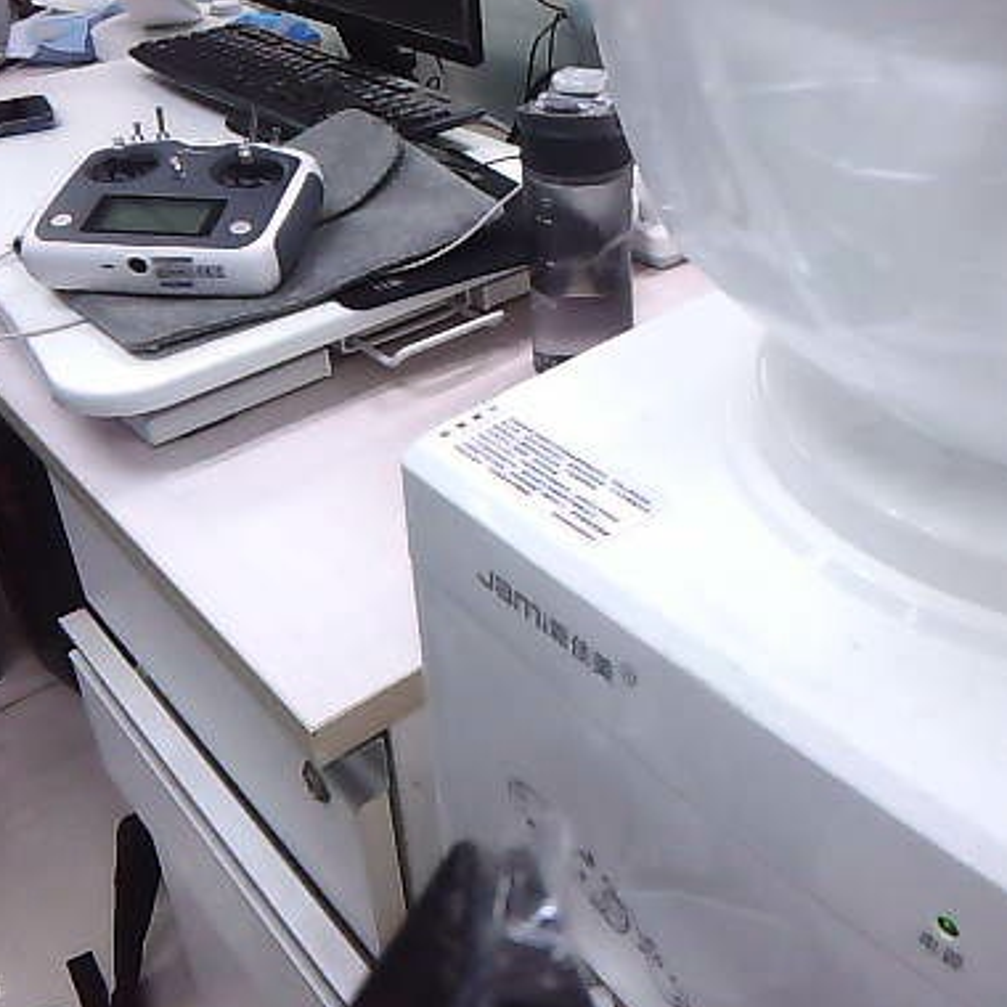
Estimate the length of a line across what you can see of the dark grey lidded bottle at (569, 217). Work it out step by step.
True size ≈ 6.3 cm
Opposite edges: (535, 219), (633, 214)
Size in pixels = √((633 - 535)² + (219 - 214)²) = 98 px
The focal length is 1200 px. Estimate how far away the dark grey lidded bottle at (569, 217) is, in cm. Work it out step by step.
Distance = focal length · true size / size in pixels = 1200 · 6.3 / 98 = 77.1 cm
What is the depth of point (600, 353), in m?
0.416
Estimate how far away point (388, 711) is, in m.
0.576
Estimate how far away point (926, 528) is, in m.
0.304
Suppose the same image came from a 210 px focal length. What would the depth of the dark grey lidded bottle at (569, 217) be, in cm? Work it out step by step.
Distance = focal length · true size / size in pixels = 210 · 6.3 / 98 = 13.5 cm
